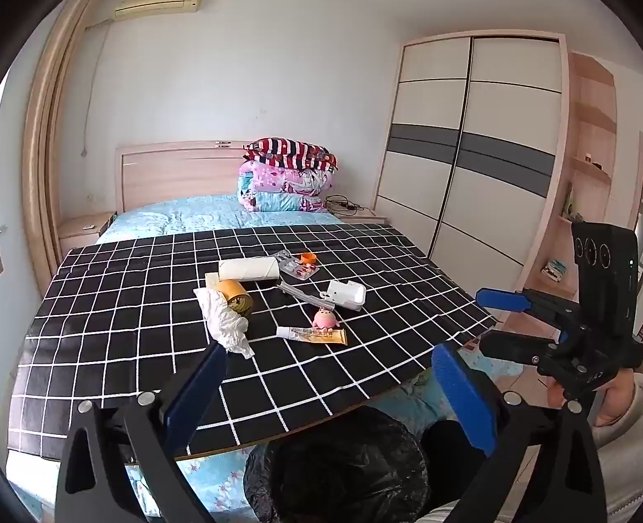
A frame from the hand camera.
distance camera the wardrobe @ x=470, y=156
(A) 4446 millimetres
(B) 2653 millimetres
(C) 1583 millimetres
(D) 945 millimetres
C
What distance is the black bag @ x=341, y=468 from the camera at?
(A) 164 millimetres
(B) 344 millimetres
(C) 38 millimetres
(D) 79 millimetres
B
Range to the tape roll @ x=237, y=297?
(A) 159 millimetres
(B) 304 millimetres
B
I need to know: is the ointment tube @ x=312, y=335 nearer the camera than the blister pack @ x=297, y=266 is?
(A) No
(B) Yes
B
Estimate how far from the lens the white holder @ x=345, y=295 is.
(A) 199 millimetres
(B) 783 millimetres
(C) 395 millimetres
C
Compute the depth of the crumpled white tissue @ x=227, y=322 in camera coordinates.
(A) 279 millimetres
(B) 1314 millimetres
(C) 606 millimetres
A
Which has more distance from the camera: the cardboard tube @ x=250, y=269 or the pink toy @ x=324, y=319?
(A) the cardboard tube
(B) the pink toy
A
